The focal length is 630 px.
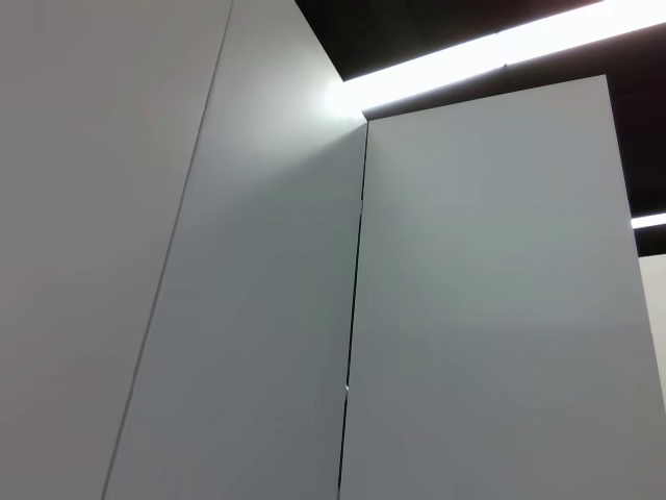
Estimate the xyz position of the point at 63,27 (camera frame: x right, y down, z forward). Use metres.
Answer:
(-0.211, -0.181, 0.515)

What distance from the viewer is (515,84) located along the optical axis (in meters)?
3.33

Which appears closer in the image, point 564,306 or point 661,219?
point 564,306

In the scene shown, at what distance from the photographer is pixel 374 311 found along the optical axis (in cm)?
97.8

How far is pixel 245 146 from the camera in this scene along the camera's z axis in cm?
75.4

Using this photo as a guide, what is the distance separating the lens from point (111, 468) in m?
0.51

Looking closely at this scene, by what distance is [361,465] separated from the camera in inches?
34.00

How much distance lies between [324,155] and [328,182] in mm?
42

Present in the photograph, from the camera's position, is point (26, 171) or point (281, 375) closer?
point (26, 171)

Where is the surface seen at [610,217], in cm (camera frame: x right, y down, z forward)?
(39.2, -4.9, 88.4)

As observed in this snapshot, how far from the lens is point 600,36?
2643mm

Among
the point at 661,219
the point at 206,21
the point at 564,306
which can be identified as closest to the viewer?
the point at 206,21

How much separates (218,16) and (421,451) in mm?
598

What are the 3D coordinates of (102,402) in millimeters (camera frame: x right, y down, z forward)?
(-177, 119, 507)

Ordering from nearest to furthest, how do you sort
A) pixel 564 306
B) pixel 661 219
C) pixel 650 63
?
pixel 564 306, pixel 650 63, pixel 661 219

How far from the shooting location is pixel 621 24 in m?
2.55

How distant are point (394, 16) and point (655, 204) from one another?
196.2 centimetres

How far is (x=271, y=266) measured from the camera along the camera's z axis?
77.8 centimetres

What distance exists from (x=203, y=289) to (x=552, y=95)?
2.216ft

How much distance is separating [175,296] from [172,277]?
0.059 feet

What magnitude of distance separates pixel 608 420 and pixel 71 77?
2.246ft

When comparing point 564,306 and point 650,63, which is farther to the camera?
point 650,63

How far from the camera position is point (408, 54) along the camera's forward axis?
11.577 feet
